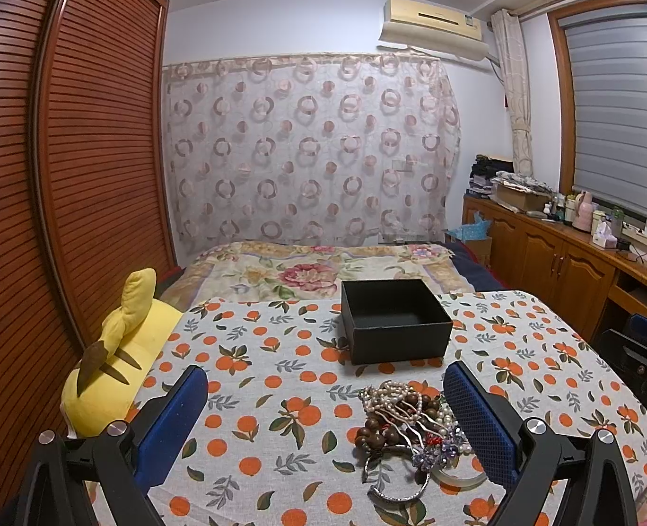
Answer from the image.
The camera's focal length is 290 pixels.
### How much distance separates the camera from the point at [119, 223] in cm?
84.9 cm

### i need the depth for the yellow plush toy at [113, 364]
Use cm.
43.0 cm

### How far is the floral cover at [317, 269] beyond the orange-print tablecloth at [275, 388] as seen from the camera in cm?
103.3 cm

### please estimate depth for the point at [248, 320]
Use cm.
44.3 cm

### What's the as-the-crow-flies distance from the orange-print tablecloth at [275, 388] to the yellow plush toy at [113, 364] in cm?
37.6 cm

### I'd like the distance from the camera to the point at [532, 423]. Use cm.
5.7 cm

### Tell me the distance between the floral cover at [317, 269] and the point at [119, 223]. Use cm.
87.5 cm

